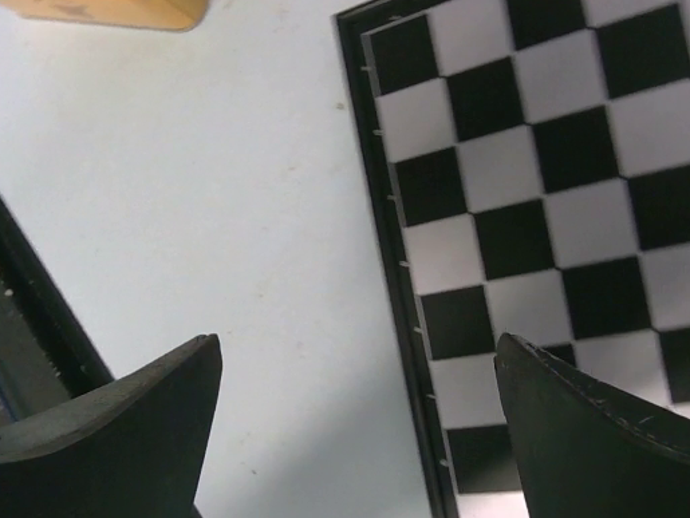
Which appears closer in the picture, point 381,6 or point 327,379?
point 381,6

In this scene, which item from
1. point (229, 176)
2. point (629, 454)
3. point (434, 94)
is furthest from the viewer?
point (229, 176)

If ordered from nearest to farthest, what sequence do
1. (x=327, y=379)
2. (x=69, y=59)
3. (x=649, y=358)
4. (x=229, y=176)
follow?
(x=649, y=358) < (x=327, y=379) < (x=229, y=176) < (x=69, y=59)

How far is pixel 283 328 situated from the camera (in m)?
0.325

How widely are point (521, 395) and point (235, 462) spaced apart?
26.4 centimetres

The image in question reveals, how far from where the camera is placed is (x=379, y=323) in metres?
0.301

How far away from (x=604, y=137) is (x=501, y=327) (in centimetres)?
10.0

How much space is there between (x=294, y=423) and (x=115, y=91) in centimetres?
25.9

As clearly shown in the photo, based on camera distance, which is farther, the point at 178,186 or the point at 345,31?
the point at 178,186

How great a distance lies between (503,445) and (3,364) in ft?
1.253

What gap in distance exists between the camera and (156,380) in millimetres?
105

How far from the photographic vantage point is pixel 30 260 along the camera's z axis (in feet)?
1.404

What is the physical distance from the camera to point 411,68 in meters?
0.273

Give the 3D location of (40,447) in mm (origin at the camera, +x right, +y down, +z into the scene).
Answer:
(-42, 26, 71)

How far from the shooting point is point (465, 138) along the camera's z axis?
10.34 inches

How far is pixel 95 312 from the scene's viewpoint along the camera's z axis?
38.3 cm

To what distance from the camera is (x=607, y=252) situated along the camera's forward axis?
0.779ft

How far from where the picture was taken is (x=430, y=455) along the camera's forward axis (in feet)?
0.882

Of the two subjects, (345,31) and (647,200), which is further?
(345,31)

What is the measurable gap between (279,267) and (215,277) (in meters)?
0.048

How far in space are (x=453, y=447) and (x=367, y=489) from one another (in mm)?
70

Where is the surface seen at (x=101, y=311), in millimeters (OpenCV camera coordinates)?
(-176, 38, 381)

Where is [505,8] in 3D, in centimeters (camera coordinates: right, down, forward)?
(7.8, -12.1, 25.6)
